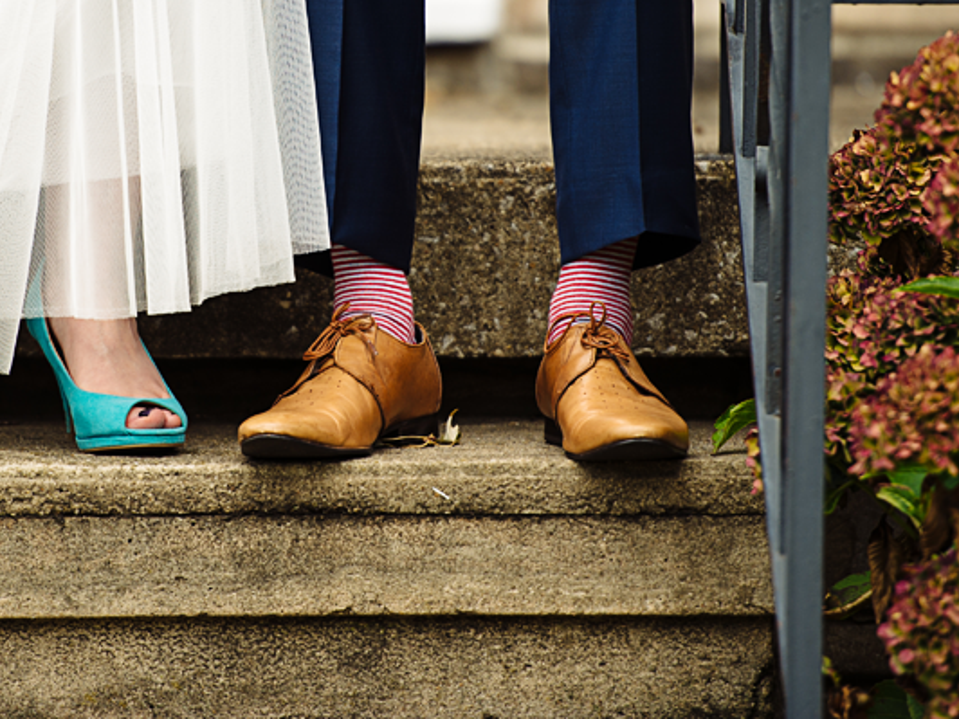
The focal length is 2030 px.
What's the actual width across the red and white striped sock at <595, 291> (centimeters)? 9.5 cm
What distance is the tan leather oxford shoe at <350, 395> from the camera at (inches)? 80.2 in
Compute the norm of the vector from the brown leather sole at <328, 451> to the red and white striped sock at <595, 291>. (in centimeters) 34.1 cm
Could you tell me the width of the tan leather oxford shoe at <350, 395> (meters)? 0.128 m
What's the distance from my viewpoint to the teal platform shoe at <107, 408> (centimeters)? 206.5 cm
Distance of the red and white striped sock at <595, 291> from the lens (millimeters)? 2119 mm
